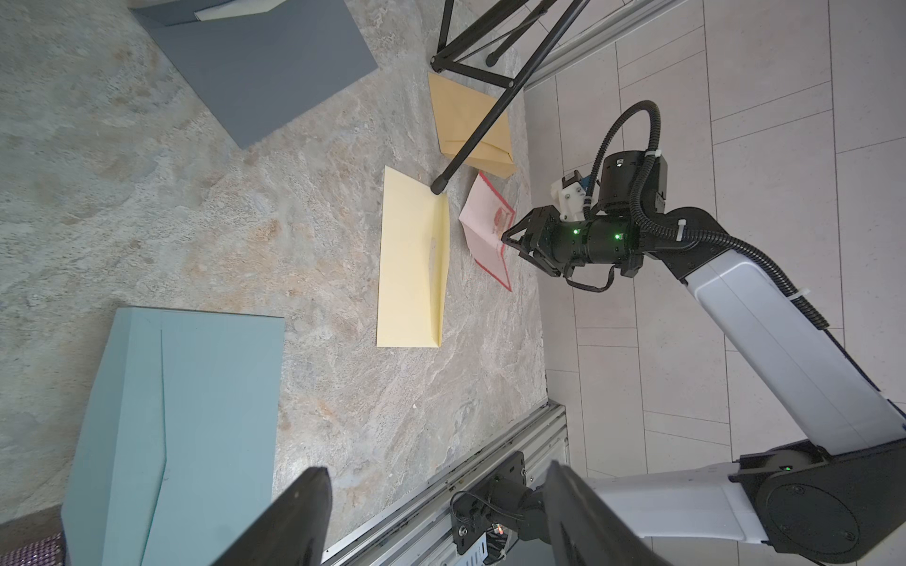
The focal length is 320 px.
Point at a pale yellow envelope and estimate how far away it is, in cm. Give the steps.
Pixel: (416, 211)
Endpoints: (409, 346), (418, 181)
Apparent span = sqrt((418 - 409)**2 + (346 - 181)**2) = 165 px
True span ~ 21.6 cm
Depth = focal length * true span / apparent span = 320 * 21.6 / 165 = 41.9 cm
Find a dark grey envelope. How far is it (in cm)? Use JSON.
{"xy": [269, 63], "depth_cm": 31.0}
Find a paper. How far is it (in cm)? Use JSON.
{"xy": [489, 215], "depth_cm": 56.8}
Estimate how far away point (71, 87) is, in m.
0.217
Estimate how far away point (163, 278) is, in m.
0.248
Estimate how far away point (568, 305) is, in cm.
73.0
